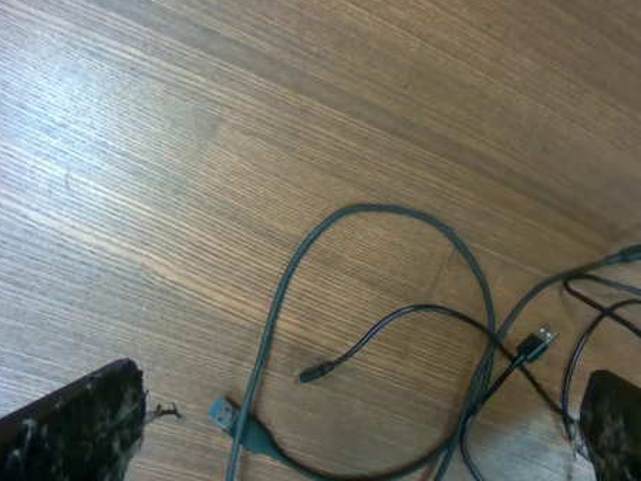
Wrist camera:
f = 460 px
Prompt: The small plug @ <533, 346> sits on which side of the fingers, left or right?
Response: right

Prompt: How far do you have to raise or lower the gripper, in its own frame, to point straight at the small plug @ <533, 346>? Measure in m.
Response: 0.140 down

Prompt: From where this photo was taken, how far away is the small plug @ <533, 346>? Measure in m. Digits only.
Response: 0.315

